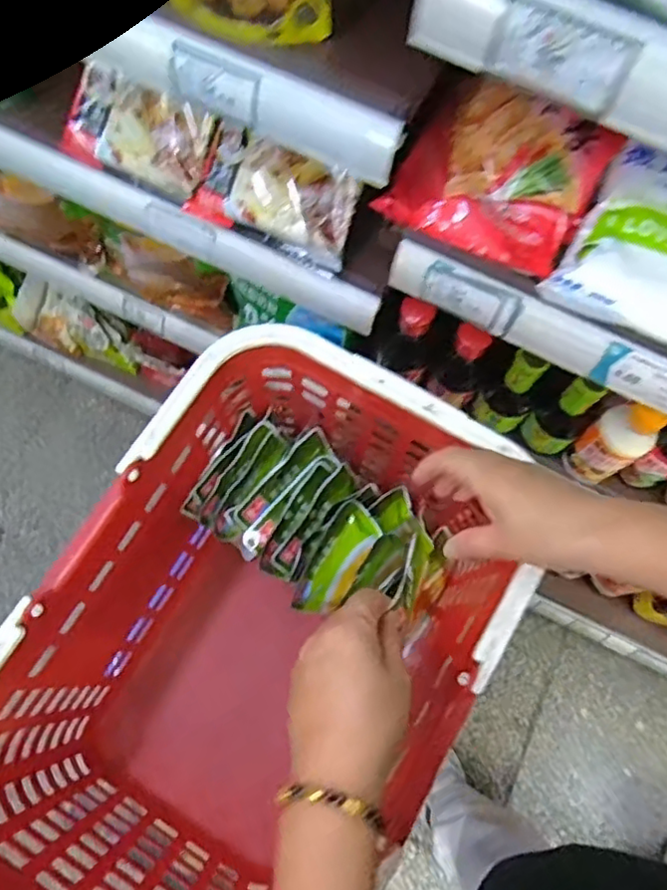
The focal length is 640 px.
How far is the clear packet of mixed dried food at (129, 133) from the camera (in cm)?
59.5
